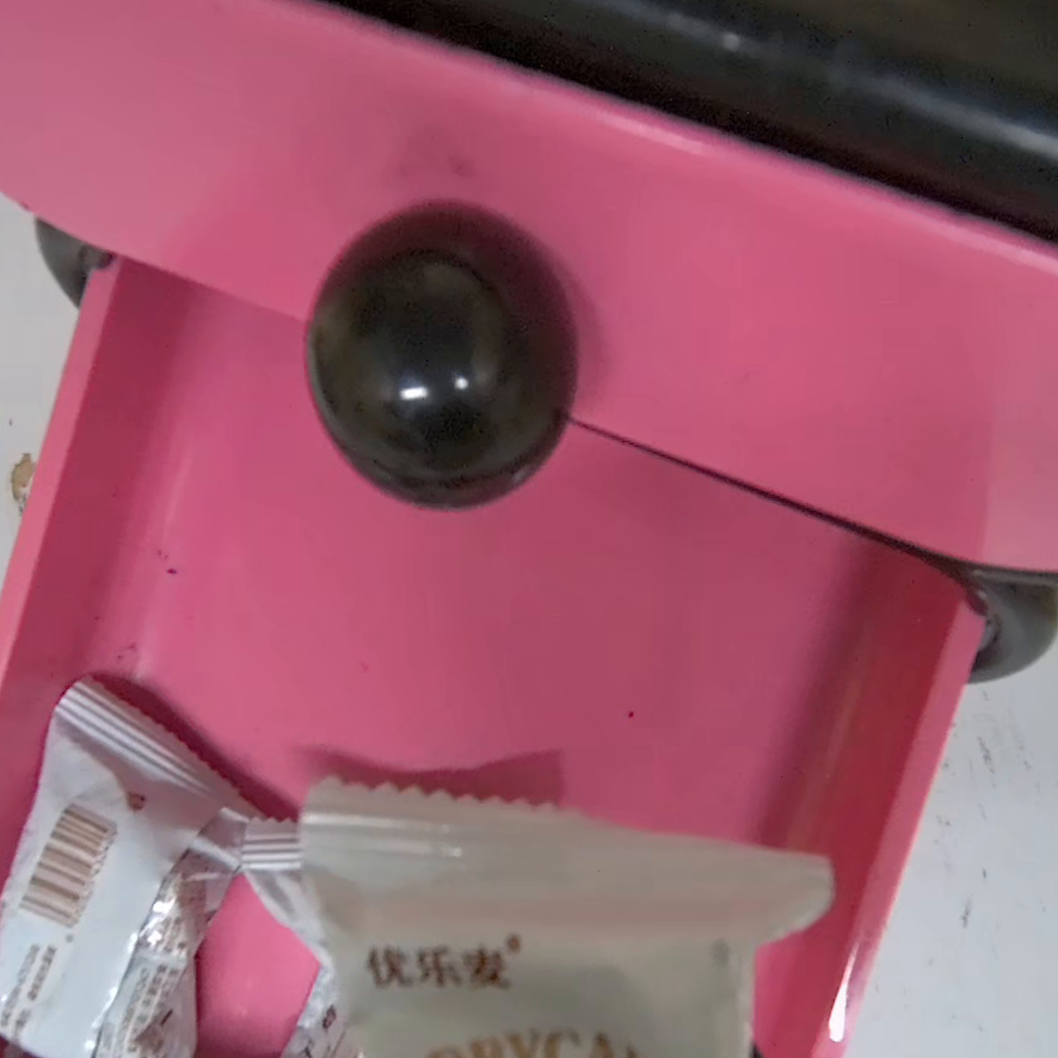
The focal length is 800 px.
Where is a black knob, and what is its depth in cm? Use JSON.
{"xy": [438, 328], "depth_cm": 8.0}
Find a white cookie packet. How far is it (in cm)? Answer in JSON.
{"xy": [128, 852], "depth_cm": 15.9}
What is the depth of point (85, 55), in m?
0.088
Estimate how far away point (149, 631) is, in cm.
17.5
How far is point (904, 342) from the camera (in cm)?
8.5
